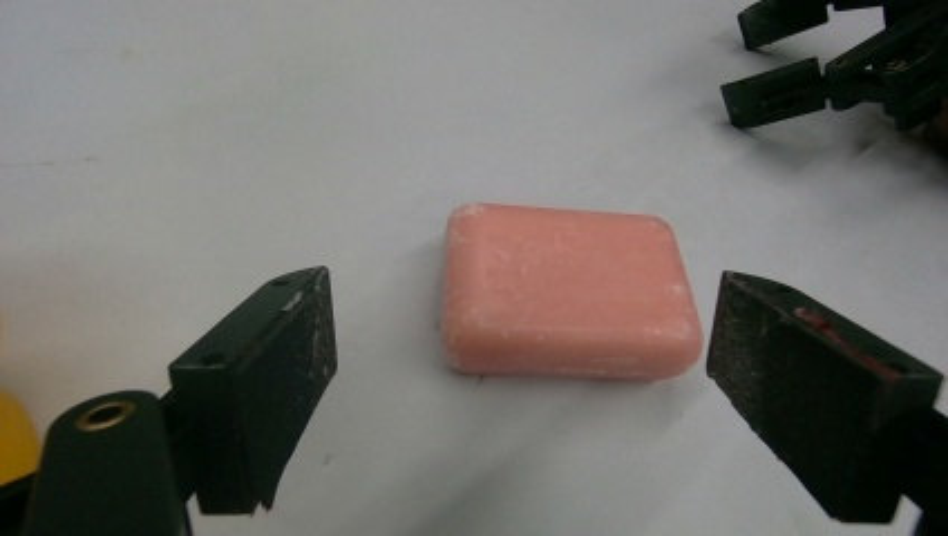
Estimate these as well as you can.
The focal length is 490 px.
Width across the pink soap bar, please. Answer: Approximately 75 mm.
How far away does the pink soap bar sit from the point where this was shot? Answer: Approximately 143 mm.
